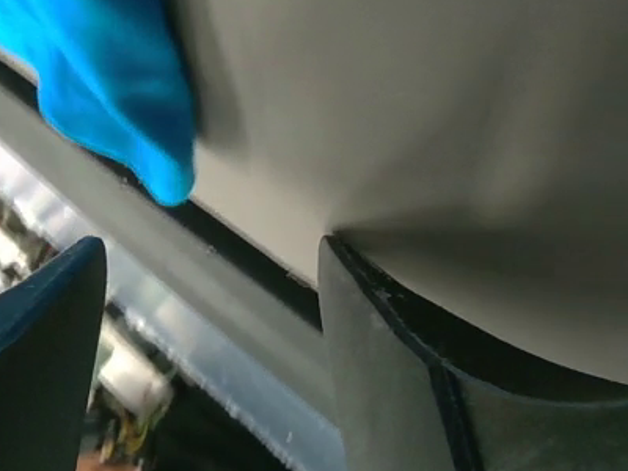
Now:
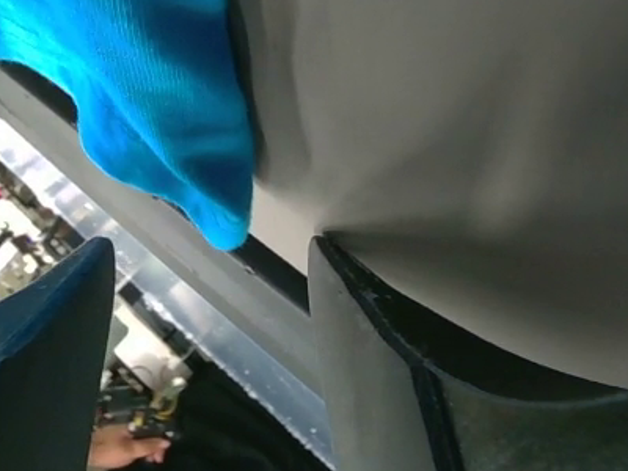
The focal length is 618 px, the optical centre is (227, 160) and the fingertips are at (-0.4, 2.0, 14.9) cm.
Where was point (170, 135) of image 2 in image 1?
[107, 74]
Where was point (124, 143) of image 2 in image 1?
[79, 104]
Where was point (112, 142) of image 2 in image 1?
[67, 104]
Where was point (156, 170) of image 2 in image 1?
[108, 127]
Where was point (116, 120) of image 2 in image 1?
[70, 81]
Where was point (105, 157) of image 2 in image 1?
[62, 120]
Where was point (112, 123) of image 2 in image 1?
[67, 86]
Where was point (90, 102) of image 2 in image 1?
[49, 71]
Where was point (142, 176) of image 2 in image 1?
[94, 134]
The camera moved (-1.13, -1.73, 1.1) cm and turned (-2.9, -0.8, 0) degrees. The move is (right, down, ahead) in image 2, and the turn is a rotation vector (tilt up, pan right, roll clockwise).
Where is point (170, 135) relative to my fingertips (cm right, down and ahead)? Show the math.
In image 1: (107, 74)
Lens distortion: small
Without the rotation = (107, 74) rotated by (2.9, 0.8, 0) degrees = (115, 42)
Parallax in y = 42 - 135 = -93 px
Pixels from centre = 42 - 160 = -118 px
Depth = (focal length * move down - pixels from centre * move ahead) / parallax = (618 * (-1.73) - (-118) * 1.1) / (-93) = (-1069.14 - (-129.8)) / (-93) = -939.34 / (-93) = 10.1 cm
Right of the camera = (x - centre x) * depth / focal length = (170 - 227) * 10.1 / 618 = -0.9 cm
Down from the camera = (y - centre y) * depth / focal length = (135 - 160) * 10.1 / 618 = -0.4 cm
Offset = (right, down, depth) - fingertips = (-0.9, -0.4, 10.1) - (-0.4, 2.0, 14.9) = (-0.5, -2.4, -4.8) cm
Is that point where the fingertips would close? no
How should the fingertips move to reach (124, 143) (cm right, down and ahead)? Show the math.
In image 1: (79, 104)
Lens distortion: small
Without the rotation = (79, 104) rotated by (2.9, 0.8, 0) degrees = (87, 73)
Parallax in y = 73 - 143 = -70 px
Pixels from centre = 73 - 160 = -87 px
Depth = (focal length * move down - pixels from centre * move ahead) / parallax = (618 * (-1.73) - (-87) * 1.1) / (-70) = (-1069.14 - (-95.7)) / (-70) = -973.44 / (-70) = 13.9 cm
Right of the camera = (x - centre x) * depth / focal length = (124 - 227) * 13.9 / 618 = -2.3 cm
Down from the camera = (y - centre y) * depth / focal length = (143 - 160) * 13.9 / 618 = -0.4 cm
Offset = (right, down, depth) - fingertips = (-2.3, -0.4, 13.9) - (-0.4, 2.0, 14.9) = (-1.9, -2.4, -1.0) cm
Is that point where the fingertips would close? no
